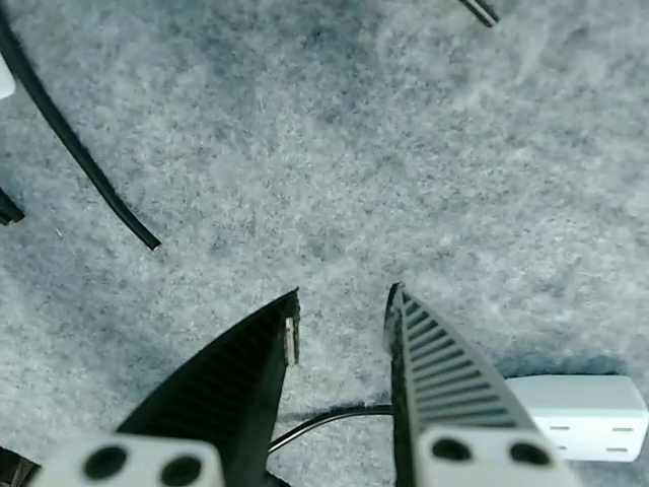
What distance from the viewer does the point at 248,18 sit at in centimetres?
18.6

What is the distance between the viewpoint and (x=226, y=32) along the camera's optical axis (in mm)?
189

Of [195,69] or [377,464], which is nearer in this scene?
[195,69]

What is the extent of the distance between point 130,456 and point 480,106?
0.571ft

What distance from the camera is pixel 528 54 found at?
0.178m

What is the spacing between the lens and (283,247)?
0.233 meters

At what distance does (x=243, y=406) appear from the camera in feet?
0.307

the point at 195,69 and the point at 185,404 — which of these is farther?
the point at 195,69

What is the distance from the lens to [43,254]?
0.852ft

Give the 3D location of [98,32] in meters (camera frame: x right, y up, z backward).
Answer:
(-0.096, 0.089, -0.196)

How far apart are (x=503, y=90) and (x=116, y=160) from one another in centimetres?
17.9

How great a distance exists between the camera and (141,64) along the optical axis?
0.657ft

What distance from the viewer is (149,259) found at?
0.252 metres

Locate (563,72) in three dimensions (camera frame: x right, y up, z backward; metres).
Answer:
(0.093, 0.066, -0.180)

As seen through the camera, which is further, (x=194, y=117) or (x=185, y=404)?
(x=194, y=117)

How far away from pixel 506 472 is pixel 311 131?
0.524 feet

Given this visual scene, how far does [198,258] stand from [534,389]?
0.612 ft
